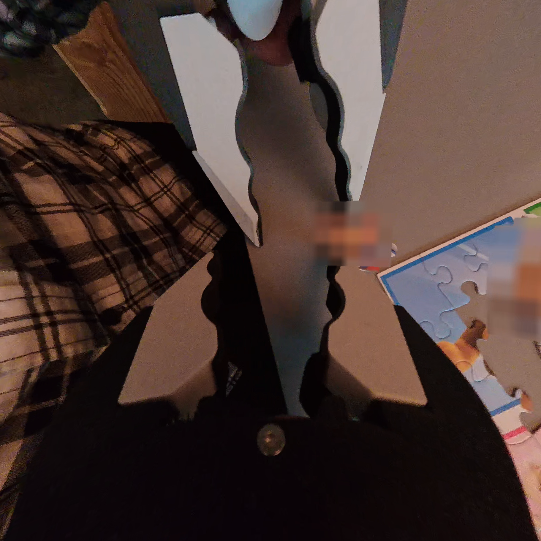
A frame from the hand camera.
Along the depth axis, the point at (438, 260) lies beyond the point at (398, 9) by 6.3 centimeters.
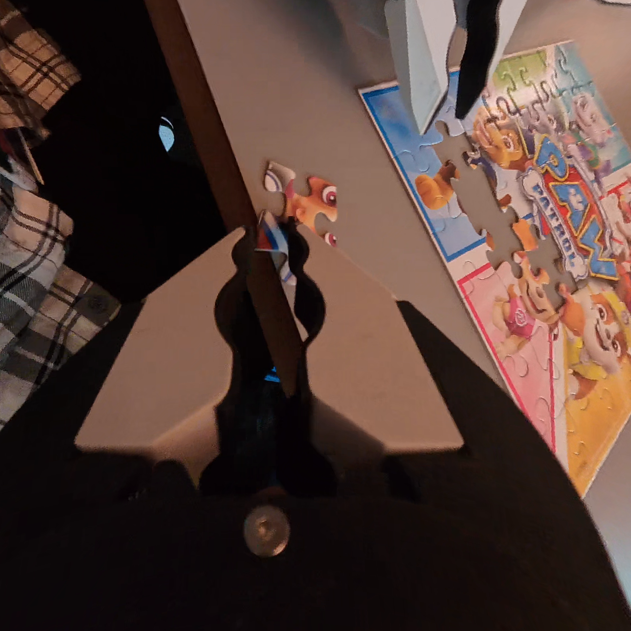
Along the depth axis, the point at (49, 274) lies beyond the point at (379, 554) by 12.5 centimeters.
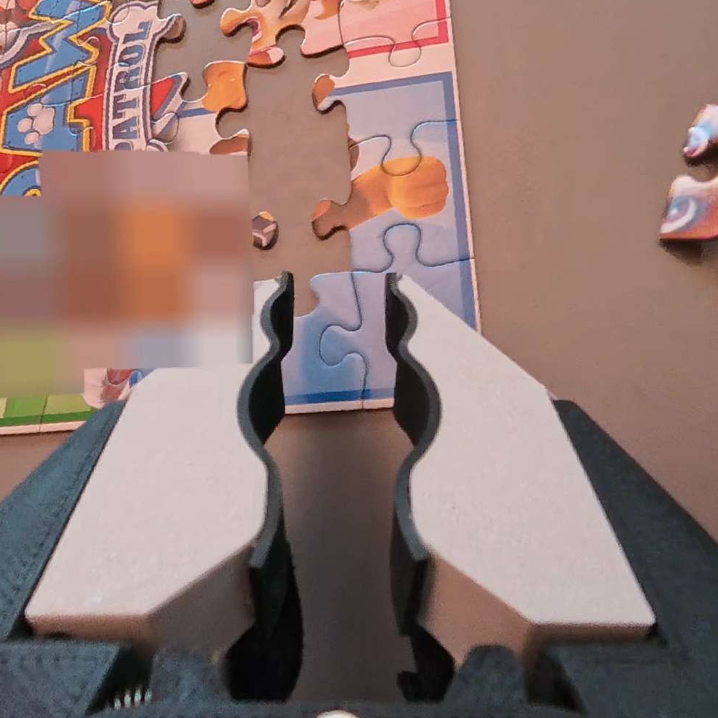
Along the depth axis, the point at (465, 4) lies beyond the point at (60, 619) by 11.3 centimeters.
